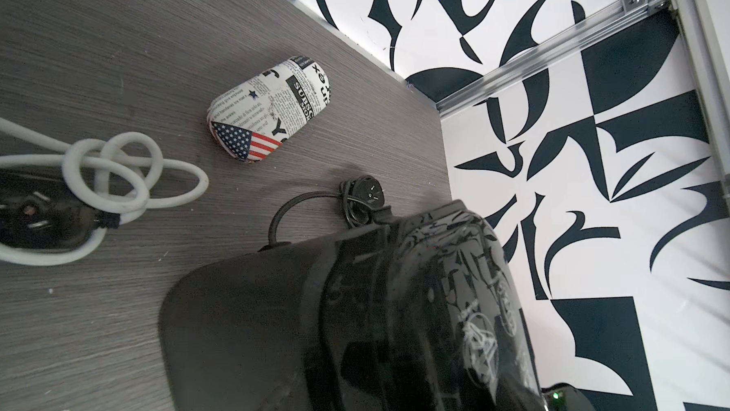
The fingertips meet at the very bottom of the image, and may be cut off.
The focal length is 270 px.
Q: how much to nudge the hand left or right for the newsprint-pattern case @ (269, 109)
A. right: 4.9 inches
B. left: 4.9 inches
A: B.
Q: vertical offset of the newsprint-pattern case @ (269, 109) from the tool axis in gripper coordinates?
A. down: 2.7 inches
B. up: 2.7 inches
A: B.
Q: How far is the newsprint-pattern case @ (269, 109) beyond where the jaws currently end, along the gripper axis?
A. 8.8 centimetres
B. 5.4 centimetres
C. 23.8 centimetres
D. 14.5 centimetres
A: C.
